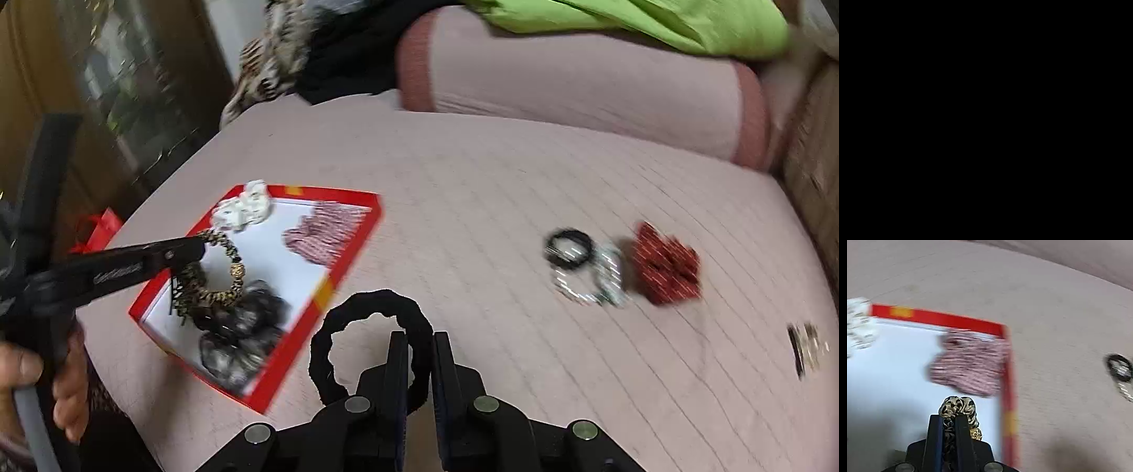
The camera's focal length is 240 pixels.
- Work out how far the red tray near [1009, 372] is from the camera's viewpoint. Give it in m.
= 0.266
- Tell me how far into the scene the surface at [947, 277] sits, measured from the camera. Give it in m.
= 0.398
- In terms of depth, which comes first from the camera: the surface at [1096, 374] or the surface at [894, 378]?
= surface at [894, 378]
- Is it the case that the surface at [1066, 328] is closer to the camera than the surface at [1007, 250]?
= yes
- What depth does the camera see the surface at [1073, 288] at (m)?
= 0.482
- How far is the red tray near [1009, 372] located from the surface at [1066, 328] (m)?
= 0.177
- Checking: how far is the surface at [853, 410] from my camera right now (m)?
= 0.207
